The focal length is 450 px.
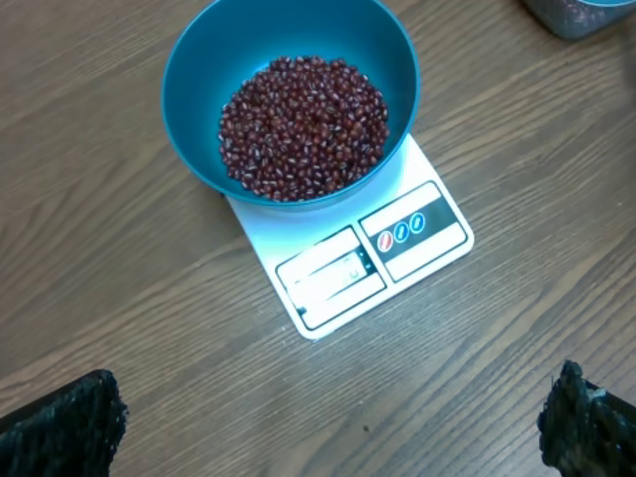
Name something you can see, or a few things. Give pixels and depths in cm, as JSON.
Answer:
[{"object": "display", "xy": [329, 270], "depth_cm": 34.0}, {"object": "white scale", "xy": [375, 252], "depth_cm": 34.0}, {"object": "blue bowl", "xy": [300, 24], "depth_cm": 33.9}]

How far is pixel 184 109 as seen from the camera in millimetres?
315

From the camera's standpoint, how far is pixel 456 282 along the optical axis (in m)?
0.345

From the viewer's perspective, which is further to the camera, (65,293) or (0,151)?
(0,151)

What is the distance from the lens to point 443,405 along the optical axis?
1.060 ft

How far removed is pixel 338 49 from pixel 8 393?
1.215ft

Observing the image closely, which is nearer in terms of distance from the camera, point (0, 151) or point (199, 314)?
point (199, 314)

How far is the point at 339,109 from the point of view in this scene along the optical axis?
1.073 ft

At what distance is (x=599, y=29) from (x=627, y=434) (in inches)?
17.12

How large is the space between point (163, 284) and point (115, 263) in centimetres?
4.6

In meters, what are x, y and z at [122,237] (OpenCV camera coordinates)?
(-0.163, -0.001, 0.384)

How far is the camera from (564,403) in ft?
0.293

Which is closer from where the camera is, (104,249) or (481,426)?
(481,426)

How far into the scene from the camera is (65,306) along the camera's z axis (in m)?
0.374

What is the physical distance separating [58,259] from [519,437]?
0.388 metres

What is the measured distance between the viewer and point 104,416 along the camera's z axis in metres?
0.092

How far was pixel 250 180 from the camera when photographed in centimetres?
33.0

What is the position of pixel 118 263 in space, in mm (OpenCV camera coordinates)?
(-164, 20, 379)
